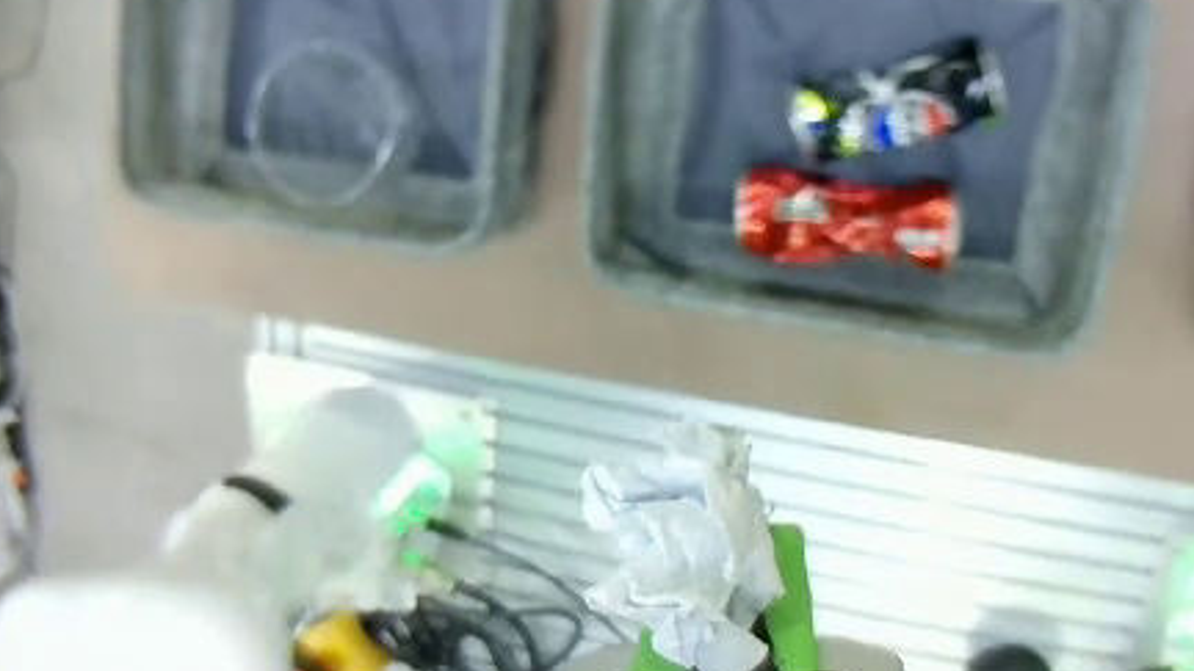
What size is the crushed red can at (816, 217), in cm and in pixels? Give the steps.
Real span ≈ 12.2 cm
Endpoints: (735, 214), (956, 223)
Apparent span = sqrt((956 - 735)^2 + (223 - 214)^2) = 221 px
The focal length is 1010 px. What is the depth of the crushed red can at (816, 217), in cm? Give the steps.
Depth = focal length * real span / apparent span = 1010 * 12.2 / 221 = 55.8 cm
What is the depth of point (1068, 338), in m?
0.520
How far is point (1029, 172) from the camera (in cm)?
56.3
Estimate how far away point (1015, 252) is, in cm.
57.8
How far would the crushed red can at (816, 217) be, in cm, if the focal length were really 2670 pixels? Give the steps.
Depth = focal length * real span / apparent span = 2670 * 12.2 / 221 = 147.4 cm
